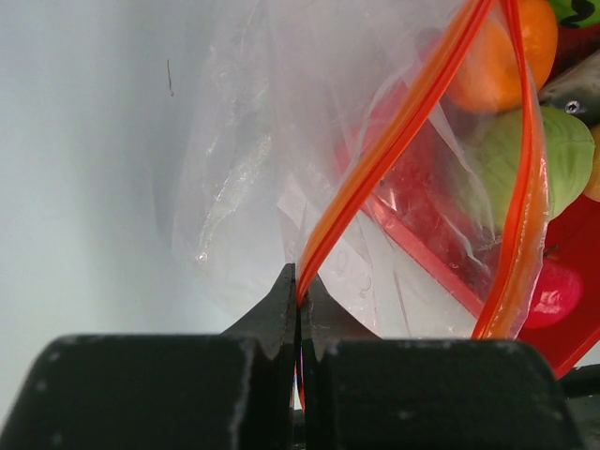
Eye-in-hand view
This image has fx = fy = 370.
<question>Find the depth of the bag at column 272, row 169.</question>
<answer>Estimated at 29.5 centimetres.</answer>
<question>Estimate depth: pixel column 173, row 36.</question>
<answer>It's 25.7 centimetres away.</answer>
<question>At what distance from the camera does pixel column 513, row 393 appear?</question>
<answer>Its depth is about 3.1 centimetres.</answer>
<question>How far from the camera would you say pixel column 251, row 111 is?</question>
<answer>Roughly 28.2 centimetres.</answer>
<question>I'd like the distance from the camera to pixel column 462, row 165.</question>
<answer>Around 28.3 centimetres.</answer>
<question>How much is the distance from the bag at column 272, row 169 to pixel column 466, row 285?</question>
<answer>Roughly 17.4 centimetres.</answer>
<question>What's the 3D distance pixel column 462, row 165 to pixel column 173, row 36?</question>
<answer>I get 23.4 centimetres.</answer>
